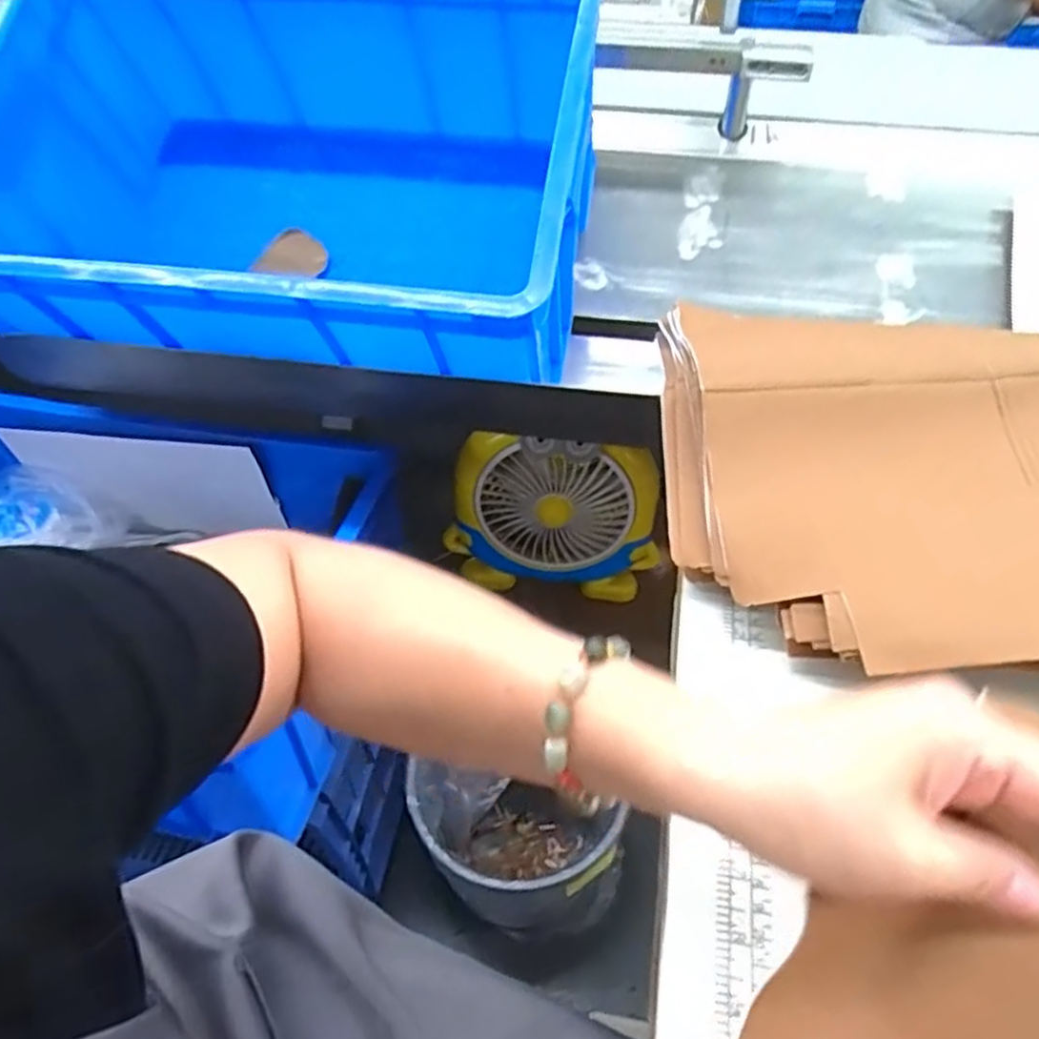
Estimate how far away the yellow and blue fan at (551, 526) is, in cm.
86.2
